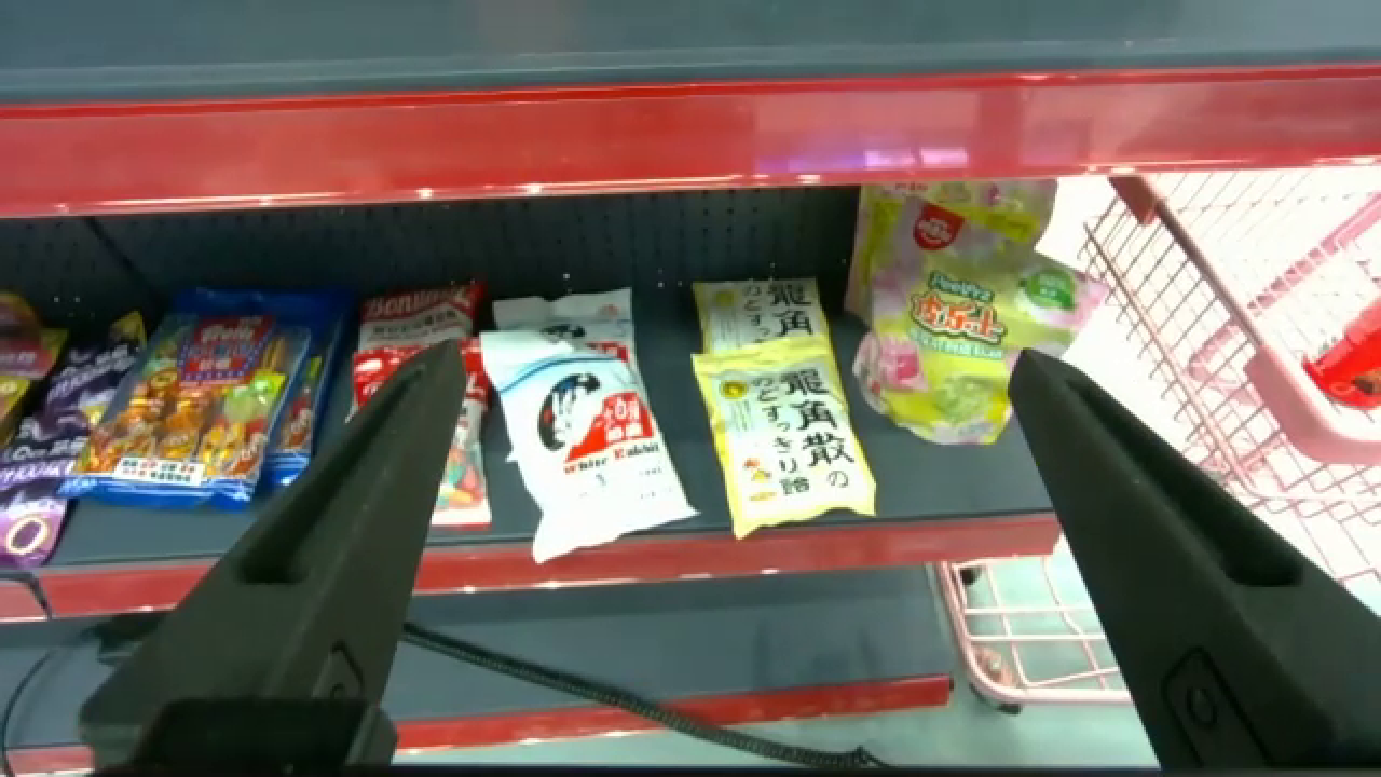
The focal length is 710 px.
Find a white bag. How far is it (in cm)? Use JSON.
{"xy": [583, 421], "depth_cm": 58.0}
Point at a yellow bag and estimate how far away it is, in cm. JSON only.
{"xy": [788, 411], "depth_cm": 62.3}
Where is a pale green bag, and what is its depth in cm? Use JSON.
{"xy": [948, 314], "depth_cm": 55.6}
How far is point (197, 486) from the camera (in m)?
0.563
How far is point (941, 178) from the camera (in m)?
0.277
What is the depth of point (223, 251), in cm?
65.8
